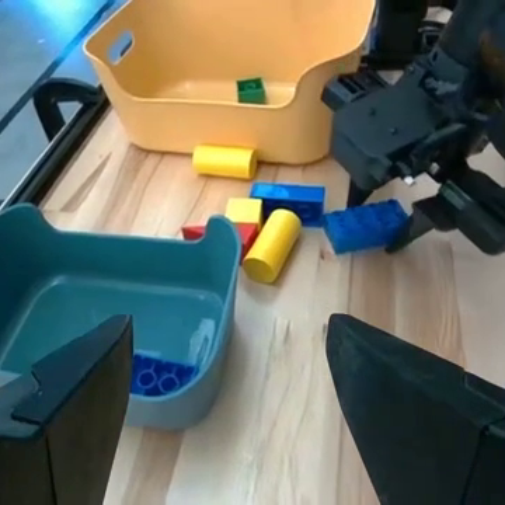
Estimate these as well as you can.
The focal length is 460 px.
Which side of centre would the teal bin at pixel [39, 281] appear on in a copy of this photo wrongly mirrored left-to-right twice, right or left?
Answer:
Left.
Sweeping the blue block at pixel [364, 226] closer to the yellow block at pixel [241, 208]: fingers go on which side of the blue block at pixel [364, 226], left or right, in the camera view?
Answer:
Right.
Taking error as where the robot ended minus where it should be, in image x increasing rightward: if it should be at the blue block at pixel [364, 226] but ended at the yellow block at pixel [241, 208], is the error negative or positive?
Answer:
Negative.
